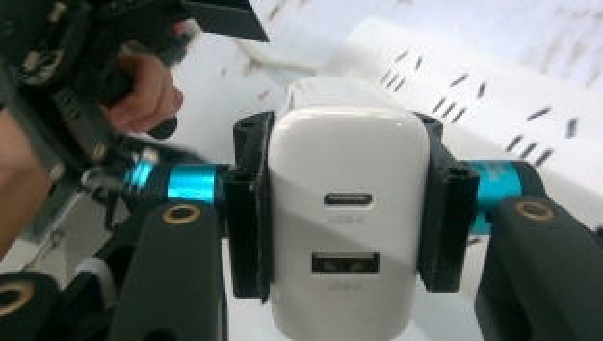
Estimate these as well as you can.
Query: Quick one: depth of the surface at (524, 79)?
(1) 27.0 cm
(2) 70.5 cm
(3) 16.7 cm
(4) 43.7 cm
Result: 3
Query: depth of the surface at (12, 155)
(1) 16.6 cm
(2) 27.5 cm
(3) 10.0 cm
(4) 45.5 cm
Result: 2
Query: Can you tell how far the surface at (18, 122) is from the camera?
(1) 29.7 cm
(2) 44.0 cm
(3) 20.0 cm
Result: 3
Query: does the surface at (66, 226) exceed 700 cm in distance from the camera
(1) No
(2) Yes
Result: 1
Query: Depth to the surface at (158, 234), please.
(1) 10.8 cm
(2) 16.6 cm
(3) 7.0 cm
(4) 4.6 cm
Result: 3
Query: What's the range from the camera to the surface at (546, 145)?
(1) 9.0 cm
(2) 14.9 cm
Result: 2
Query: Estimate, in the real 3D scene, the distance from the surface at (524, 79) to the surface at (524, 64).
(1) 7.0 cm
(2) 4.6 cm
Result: 2
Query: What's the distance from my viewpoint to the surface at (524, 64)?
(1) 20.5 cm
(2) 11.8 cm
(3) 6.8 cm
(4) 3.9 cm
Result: 1
